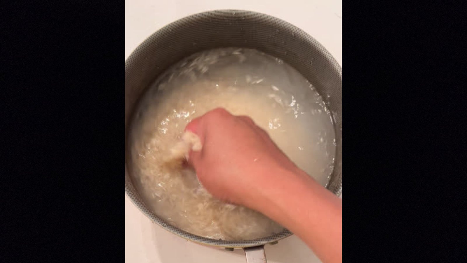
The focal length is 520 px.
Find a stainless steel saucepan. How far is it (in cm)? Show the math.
Pixel: (233, 36)
Opposite edges: (186, 17), (336, 193)
Span in pixels = √((336 − 186)² + (193 − 17)²) = 231 px
Real span ≈ 19.5 cm
Distance = focal length × real span / span in pixels = 520 × 19.5 / 231 = 43.9 cm
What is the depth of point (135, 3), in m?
0.49
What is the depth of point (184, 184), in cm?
44.1
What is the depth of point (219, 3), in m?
0.50
